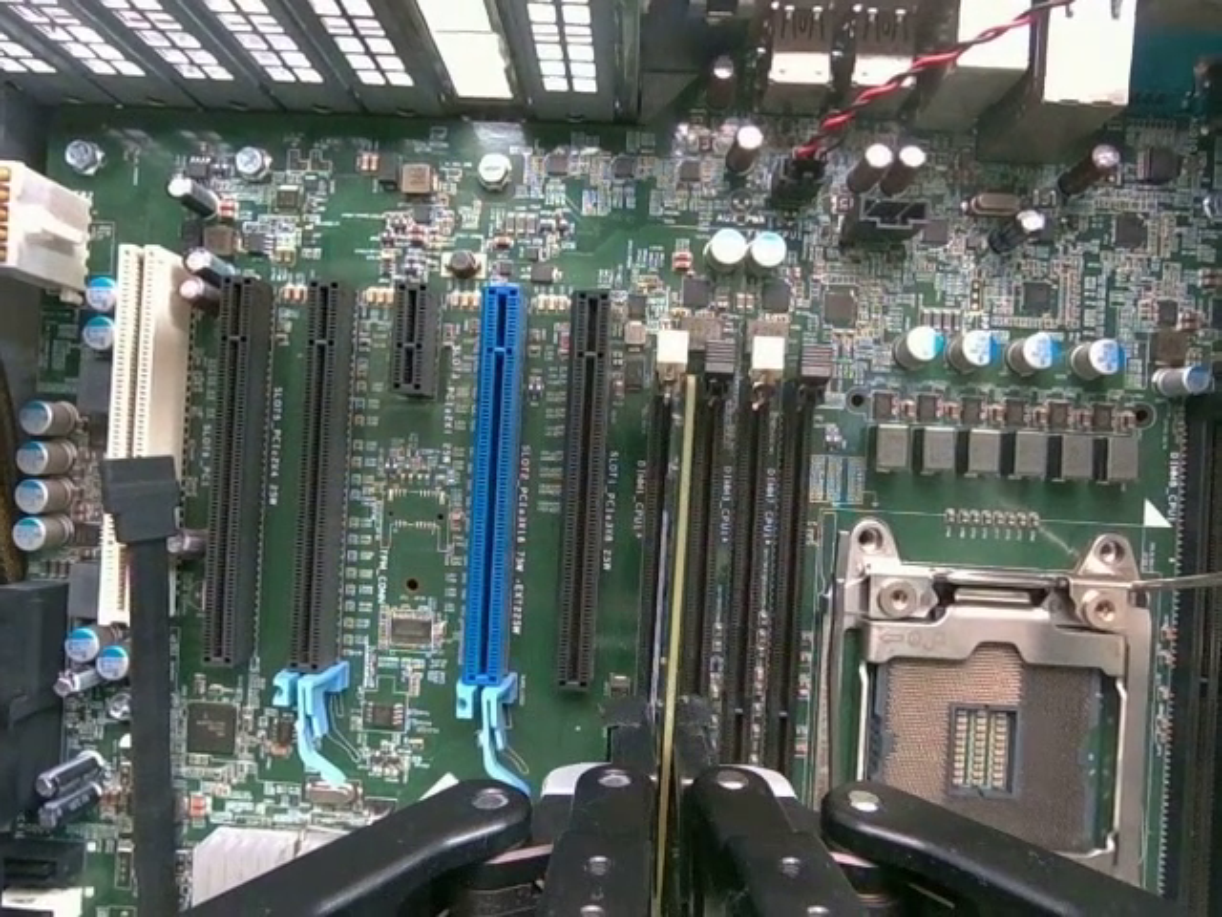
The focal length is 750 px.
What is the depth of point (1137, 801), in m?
0.172
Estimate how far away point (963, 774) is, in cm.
17.2
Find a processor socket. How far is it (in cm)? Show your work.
Position in the image: (984, 717)
Edge pixels: (833, 692), (1147, 710)
Apparent span = sqrt((1147 - 833)**2 + (710 - 692)**2) = 315 px
Physical span ~ 7.3 cm
Distance from the camera = focal length * physical span / apparent span = 750 * 7.3 / 315 = 17.4 cm
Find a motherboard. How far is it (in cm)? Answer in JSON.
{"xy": [411, 554], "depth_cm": 17.9}
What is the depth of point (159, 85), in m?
0.170
